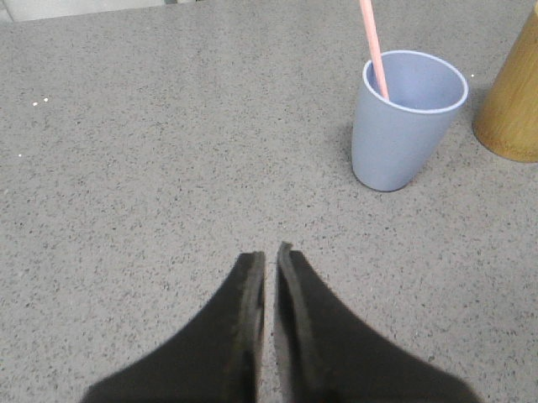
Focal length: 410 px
Suppose the left side of the image were blacked out. Would the blue cup at x=398, y=132 be hidden?
Answer:
no
Suppose someone pokes the yellow-brown bamboo holder at x=505, y=125 so it slides right in the picture; does it go toward the centre or away from the centre of the frame?
Answer:
away from the centre
